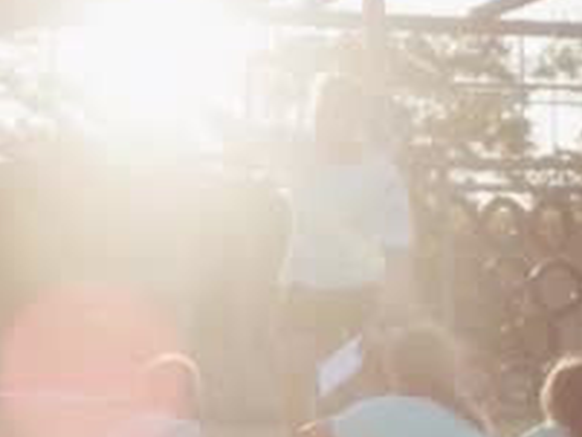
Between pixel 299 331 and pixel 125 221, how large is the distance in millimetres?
18087

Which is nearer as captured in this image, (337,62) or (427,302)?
(337,62)

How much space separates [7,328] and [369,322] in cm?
2190

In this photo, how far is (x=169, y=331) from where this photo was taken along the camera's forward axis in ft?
74.5

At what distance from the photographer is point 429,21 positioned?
17.1 m

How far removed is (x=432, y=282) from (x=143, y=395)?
1509cm

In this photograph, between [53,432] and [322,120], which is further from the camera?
[53,432]

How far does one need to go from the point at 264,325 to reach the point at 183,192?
336 centimetres

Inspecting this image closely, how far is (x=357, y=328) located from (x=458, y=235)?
15265 mm

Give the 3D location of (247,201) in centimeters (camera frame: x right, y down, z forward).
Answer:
(-44, -18, 2019)

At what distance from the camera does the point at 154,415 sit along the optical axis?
758 centimetres

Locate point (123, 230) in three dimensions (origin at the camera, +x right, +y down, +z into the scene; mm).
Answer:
(-2186, 149, 25822)

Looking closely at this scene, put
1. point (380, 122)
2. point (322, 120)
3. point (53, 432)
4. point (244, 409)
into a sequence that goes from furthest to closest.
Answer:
point (244, 409)
point (53, 432)
point (380, 122)
point (322, 120)

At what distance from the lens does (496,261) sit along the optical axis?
2039cm

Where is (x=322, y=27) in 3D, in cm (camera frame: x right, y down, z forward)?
(26, -156, 1638)

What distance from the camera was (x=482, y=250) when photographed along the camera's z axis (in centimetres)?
2112

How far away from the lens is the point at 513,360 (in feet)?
65.2

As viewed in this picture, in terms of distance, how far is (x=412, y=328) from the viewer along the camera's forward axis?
6.99m

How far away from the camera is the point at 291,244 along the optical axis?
778 centimetres

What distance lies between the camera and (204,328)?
2011cm

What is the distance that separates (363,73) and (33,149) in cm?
1973

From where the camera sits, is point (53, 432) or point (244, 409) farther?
point (244, 409)

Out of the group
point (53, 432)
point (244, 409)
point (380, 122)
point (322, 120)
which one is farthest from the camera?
point (244, 409)
